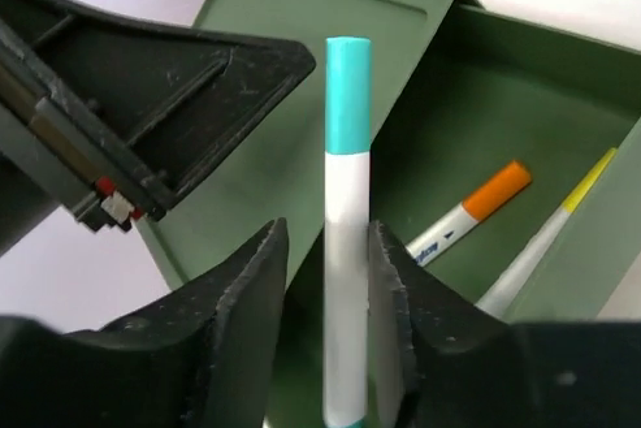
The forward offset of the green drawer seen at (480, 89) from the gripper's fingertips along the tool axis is 11.1 centimetres.
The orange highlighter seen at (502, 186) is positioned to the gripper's right.
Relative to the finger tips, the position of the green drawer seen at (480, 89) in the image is higher.
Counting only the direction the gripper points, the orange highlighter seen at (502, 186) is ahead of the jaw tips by 5.5 centimetres.
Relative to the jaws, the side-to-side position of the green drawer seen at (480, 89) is 7.0 centimetres to the right.
